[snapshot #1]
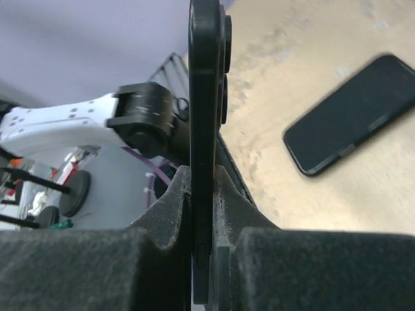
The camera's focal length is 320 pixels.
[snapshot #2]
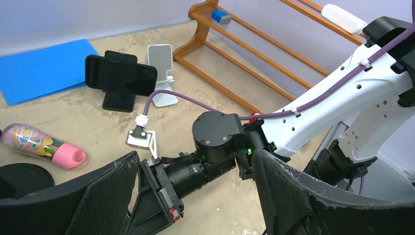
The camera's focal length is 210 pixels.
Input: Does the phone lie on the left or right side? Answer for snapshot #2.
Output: Left.
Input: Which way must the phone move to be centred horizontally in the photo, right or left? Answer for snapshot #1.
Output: Left.
